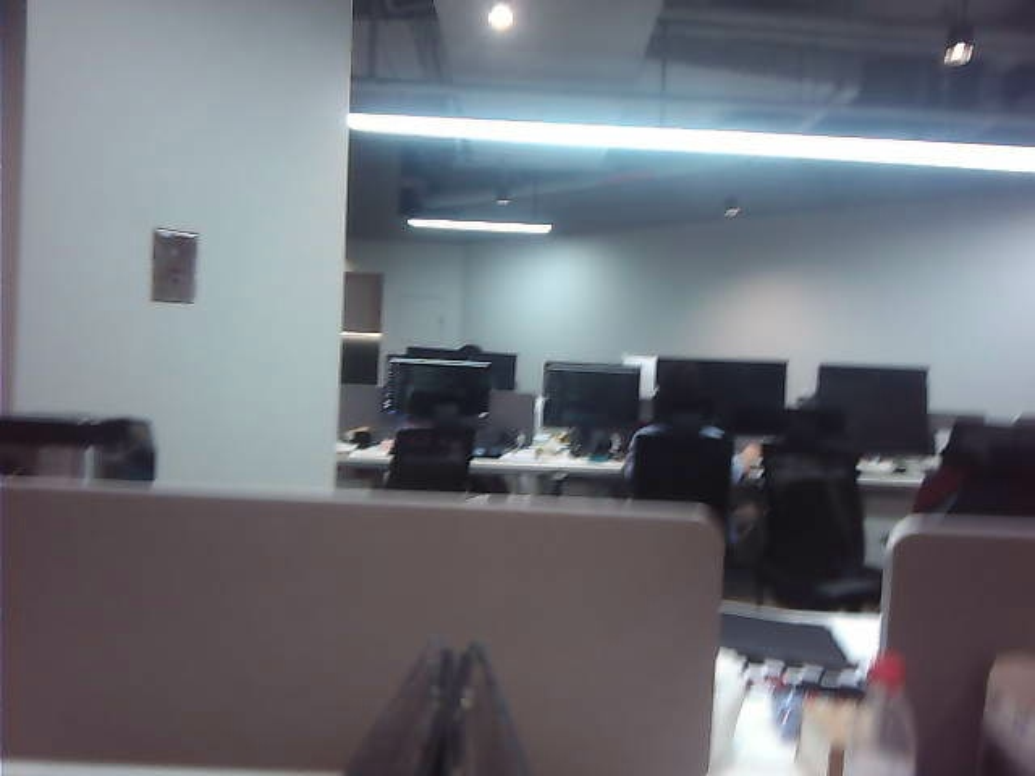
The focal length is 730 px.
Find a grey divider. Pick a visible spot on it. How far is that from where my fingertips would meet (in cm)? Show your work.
Where the fingertips would meet: pixel (458, 672), depth ≈ 9.6 cm
Grey divider: pixel (238, 631), depth ≈ 85.4 cm
Forward = object depth − fingertip depth = 85.4 − 9.6 = 75.8 cm
Right of the fingertips ≈ -32.4 cm
Down from the fingertips ≈ 24.7 cm
Total distance = √(forward² + right² + down²) = √(75.8² + (-32.4)² + 24.7²) = 86.1 cm
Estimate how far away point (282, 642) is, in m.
0.856
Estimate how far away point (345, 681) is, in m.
0.863
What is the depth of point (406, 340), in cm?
601.0
